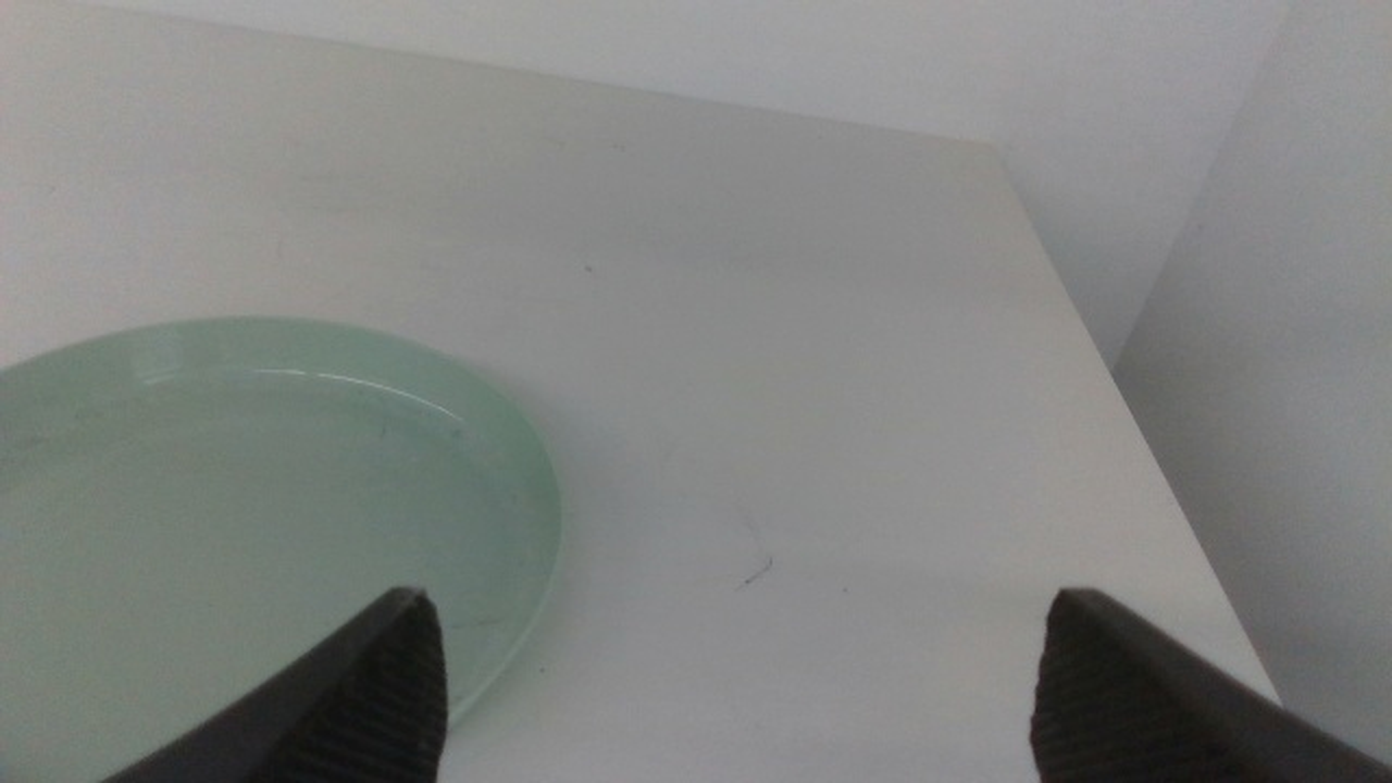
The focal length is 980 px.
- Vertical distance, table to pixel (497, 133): 0 cm
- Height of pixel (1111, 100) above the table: 4 cm
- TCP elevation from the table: 13 cm
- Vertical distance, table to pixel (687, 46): 3 cm
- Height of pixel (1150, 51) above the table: 7 cm
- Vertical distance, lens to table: 22 cm
